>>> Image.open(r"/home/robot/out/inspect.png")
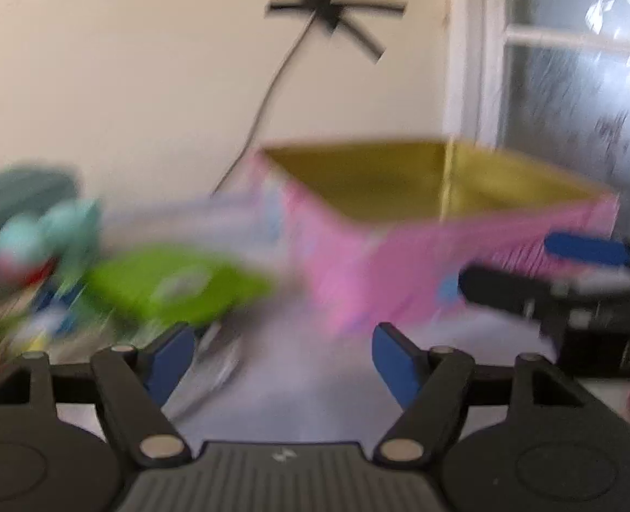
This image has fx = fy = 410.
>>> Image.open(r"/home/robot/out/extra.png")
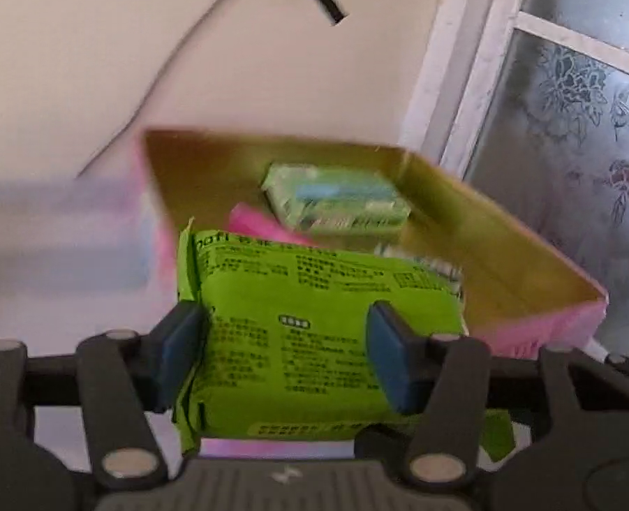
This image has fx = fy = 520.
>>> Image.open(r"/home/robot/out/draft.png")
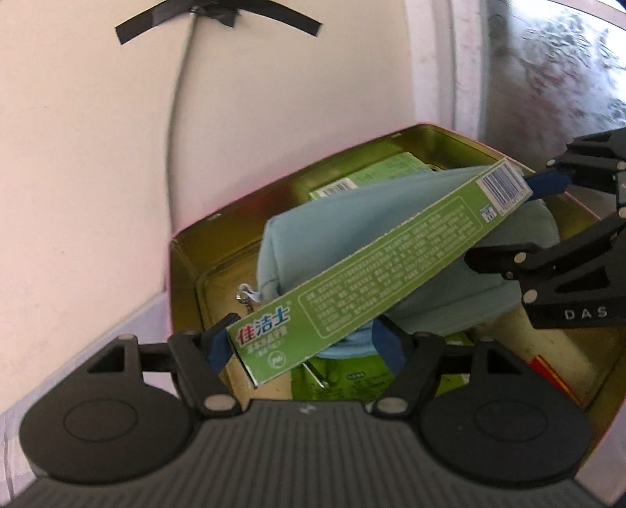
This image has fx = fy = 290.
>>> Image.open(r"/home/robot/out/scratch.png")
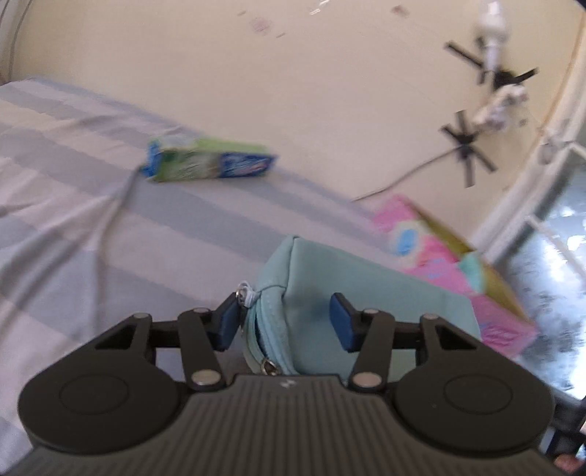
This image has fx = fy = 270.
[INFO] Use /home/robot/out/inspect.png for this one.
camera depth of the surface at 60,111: 382 millimeters
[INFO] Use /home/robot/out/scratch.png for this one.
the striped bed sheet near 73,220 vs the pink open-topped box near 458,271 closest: the striped bed sheet
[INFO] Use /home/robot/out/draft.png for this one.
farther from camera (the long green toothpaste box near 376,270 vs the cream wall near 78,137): the cream wall
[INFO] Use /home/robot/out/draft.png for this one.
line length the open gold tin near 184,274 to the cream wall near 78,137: 150 millimeters
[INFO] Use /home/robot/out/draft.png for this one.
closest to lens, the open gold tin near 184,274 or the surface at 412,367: the surface at 412,367
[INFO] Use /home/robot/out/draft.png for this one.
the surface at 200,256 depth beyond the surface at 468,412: 198 millimeters
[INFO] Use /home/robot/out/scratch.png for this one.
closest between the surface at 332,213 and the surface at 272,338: the surface at 272,338
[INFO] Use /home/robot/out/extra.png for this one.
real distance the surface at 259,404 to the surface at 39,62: 384 millimeters
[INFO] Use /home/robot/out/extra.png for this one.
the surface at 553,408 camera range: 77 millimeters
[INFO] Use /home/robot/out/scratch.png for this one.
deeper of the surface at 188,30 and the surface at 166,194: the surface at 188,30
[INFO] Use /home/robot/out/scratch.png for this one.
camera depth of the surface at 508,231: 580 millimeters
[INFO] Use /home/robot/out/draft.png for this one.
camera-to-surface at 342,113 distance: 305 millimeters
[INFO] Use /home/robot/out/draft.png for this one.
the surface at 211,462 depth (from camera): 42 millimeters
